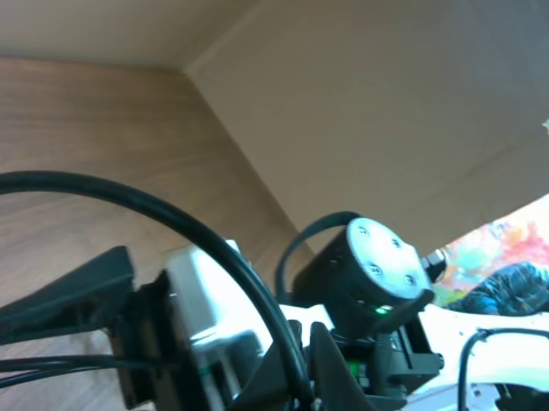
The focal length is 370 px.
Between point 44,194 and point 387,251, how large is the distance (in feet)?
1.570

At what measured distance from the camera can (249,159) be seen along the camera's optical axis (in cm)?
105.2

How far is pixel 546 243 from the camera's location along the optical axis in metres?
1.927

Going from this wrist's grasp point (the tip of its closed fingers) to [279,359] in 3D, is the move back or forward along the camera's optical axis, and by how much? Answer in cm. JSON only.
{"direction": "back", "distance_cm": 2.4}

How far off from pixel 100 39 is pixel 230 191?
39.2 cm

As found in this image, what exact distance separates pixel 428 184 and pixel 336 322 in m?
0.793

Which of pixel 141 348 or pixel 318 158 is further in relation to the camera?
pixel 318 158

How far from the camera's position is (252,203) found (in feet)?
3.083

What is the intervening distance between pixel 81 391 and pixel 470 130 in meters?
0.885

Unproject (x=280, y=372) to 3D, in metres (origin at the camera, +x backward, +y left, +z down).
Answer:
(-0.065, -0.001, 0.030)

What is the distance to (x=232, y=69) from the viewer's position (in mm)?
990

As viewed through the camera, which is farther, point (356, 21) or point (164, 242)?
point (356, 21)

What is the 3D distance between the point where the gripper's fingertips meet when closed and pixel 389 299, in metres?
0.114

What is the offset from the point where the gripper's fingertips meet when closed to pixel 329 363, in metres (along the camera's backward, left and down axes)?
(0.027, -0.002, -0.005)

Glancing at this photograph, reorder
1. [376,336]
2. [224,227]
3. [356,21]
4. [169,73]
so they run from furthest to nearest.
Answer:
1. [169,73]
2. [356,21]
3. [224,227]
4. [376,336]

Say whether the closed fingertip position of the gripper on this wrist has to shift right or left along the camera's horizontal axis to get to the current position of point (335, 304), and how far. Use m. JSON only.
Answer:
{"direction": "right", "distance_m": 0.027}

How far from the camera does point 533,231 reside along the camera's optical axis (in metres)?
1.934

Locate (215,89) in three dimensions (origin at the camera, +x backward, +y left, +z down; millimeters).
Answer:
(-1026, 157, -315)

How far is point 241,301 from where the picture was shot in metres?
0.150

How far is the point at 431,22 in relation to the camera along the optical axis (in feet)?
2.632

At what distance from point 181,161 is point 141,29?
0.871ft

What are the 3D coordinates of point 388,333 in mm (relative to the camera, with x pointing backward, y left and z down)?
(-245, -77, 87)

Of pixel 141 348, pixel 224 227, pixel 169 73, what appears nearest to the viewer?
pixel 141 348

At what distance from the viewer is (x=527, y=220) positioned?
1931 mm

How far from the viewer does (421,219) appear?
944 millimetres

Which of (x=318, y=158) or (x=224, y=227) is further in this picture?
(x=318, y=158)

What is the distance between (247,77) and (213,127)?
16.0cm
